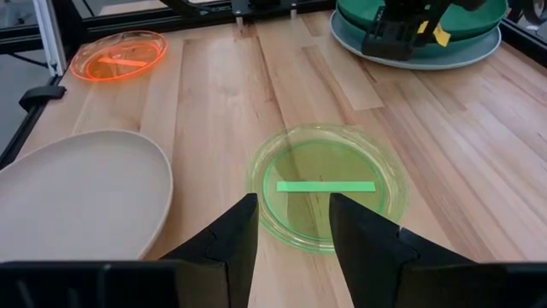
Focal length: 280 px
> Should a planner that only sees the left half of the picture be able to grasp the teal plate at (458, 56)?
no
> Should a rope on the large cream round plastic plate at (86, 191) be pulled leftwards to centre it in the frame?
no
